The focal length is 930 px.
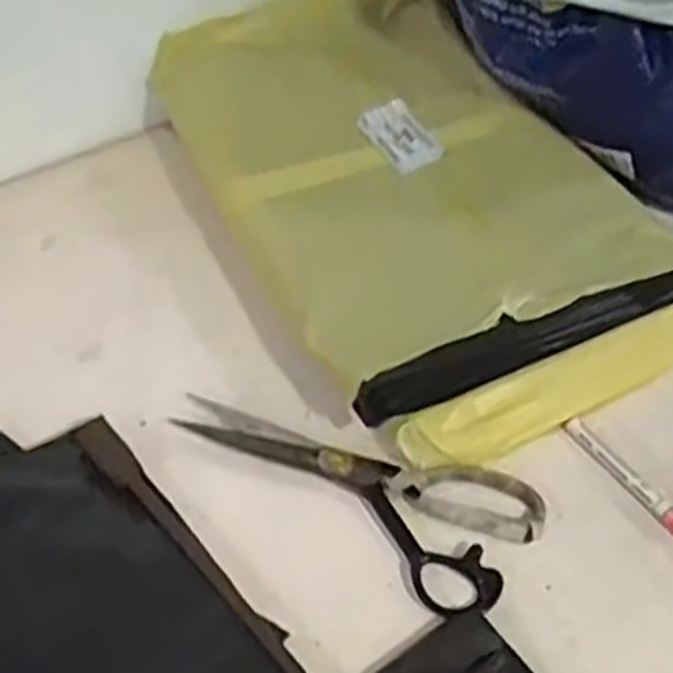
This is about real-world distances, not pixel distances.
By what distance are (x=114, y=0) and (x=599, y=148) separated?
0.425 meters

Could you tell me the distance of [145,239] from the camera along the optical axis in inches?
29.99

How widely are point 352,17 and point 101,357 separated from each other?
345 millimetres

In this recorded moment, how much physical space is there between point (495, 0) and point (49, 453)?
439mm

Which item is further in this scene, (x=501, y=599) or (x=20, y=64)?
(x=20, y=64)

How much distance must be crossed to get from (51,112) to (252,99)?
0.633 ft

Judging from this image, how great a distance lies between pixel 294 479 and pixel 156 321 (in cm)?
18.4

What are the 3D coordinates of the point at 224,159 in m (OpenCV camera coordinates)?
(-0.083, -0.132, 0.714)

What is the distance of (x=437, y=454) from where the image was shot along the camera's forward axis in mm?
596

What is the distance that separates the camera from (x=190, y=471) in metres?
0.613

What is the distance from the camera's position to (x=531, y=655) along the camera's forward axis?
52.6cm

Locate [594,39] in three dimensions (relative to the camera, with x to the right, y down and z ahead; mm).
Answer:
(174, -200, 636)

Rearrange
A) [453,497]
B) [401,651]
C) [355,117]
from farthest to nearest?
1. [355,117]
2. [453,497]
3. [401,651]

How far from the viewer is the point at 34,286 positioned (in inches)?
29.20

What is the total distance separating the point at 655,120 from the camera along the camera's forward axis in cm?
65.0

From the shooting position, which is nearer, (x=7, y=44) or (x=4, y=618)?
(x=4, y=618)

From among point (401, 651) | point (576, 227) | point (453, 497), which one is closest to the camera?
point (401, 651)

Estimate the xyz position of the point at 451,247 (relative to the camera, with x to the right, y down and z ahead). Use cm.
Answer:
(8.1, -6.2, 65.6)

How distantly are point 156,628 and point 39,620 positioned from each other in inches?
2.79

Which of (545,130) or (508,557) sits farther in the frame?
(545,130)

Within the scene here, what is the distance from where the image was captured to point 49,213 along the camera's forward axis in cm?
78.7

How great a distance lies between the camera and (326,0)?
2.582 ft

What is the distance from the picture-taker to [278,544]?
1.895 feet
